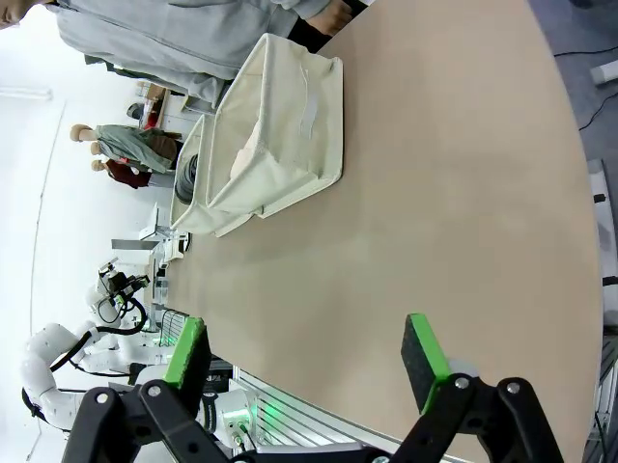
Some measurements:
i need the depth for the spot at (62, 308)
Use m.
3.571
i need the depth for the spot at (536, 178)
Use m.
0.247
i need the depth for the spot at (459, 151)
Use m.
0.319
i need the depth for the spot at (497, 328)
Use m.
0.265
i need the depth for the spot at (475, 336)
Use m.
0.283
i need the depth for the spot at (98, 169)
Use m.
3.951
